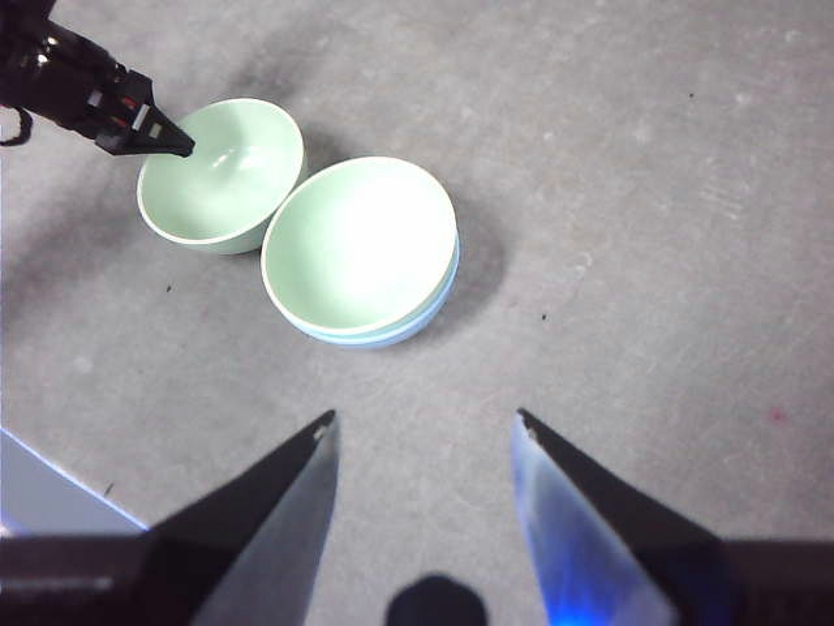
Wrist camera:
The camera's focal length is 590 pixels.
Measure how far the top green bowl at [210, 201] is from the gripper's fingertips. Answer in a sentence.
Distance from the claw tips to the top green bowl at [210, 201] is estimated at 16.7 in.

